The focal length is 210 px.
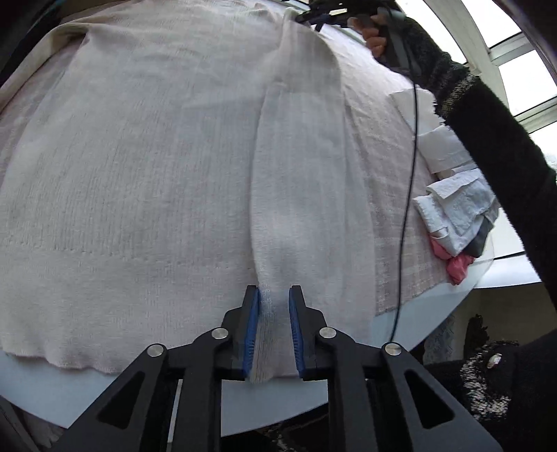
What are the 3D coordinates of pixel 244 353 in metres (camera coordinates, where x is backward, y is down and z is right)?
(-0.070, 0.043, -0.011)

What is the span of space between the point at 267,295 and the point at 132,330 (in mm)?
87

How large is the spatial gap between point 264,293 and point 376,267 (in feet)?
0.41

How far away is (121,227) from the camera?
106 mm

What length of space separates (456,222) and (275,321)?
33.5 centimetres

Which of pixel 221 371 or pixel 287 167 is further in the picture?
pixel 287 167

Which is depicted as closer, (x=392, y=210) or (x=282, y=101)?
(x=282, y=101)

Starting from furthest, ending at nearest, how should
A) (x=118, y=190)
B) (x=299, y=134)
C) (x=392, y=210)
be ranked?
(x=392, y=210) > (x=299, y=134) > (x=118, y=190)

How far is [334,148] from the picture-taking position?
0.19 m

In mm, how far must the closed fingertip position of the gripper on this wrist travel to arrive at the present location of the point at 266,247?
28

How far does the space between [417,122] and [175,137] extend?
446mm

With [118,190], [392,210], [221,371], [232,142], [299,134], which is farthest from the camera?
[392,210]

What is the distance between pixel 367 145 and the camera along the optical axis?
235 millimetres

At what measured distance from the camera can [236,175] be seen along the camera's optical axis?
14.6 cm

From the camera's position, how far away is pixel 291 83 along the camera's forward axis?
7.77 inches

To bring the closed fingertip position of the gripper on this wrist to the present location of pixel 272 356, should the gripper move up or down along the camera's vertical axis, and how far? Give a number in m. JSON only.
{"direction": "down", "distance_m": 0.046}

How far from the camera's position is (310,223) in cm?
15.8

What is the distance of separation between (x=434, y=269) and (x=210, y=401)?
1.099 feet

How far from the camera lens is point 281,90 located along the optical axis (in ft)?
0.61

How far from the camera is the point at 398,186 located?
0.25m

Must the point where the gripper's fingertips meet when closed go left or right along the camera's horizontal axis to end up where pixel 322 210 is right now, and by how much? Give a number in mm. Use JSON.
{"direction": "right", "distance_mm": 38}

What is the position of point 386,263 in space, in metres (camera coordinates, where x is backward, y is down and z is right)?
(-0.201, 0.029, 0.115)

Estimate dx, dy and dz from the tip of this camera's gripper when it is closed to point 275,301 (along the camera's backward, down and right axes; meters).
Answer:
(-0.001, 0.007, 0.000)

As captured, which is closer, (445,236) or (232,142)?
(232,142)

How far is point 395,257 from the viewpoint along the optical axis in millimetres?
211

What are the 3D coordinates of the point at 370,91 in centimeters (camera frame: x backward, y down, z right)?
(-30.0, -26.5, 17.5)

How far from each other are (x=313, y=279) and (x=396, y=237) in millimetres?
135
